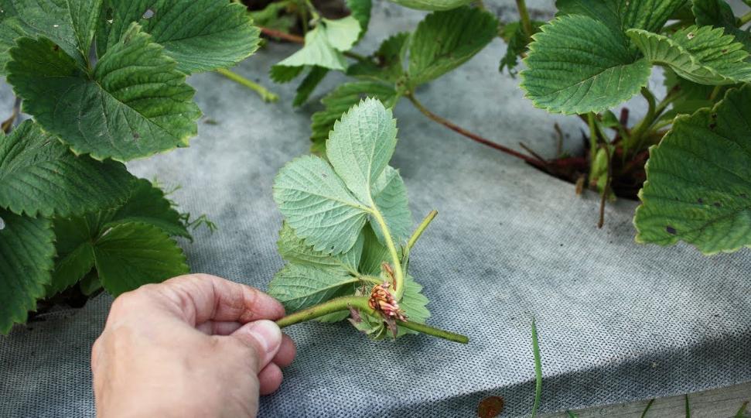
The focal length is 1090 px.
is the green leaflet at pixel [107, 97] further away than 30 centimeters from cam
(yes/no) yes
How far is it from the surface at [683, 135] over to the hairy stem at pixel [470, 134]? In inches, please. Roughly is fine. 8
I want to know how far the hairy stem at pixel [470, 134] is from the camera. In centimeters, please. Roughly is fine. 73
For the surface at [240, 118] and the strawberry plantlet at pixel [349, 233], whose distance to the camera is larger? surface at [240, 118]
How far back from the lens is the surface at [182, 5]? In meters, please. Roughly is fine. 0.56
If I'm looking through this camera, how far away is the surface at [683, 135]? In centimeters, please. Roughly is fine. 54
